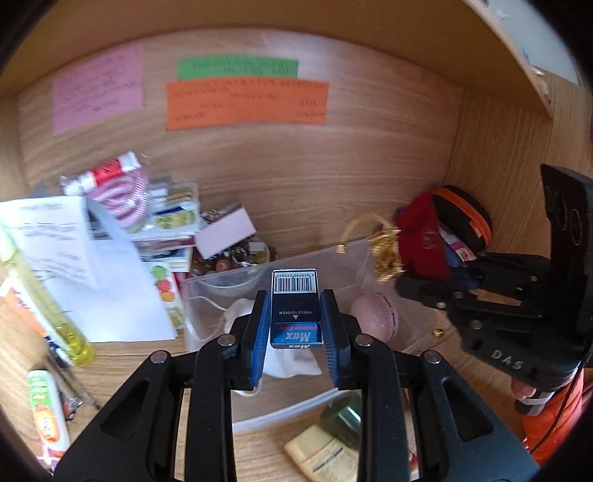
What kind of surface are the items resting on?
A light wood-grain surface
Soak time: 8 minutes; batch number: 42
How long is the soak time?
8 minutes
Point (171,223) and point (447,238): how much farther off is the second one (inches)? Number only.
5.7
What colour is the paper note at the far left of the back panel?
The note is pink.
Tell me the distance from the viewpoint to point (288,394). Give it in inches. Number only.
7.9
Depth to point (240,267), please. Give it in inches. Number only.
10.7
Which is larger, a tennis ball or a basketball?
A basketball is larger than a tennis ball.
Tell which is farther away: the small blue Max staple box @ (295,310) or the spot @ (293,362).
spot @ (293,362)
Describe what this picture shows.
A black gripper holds a small box in front of a clear plastic bin, with assorted small items around it and paper notes on a wooden panel behind.
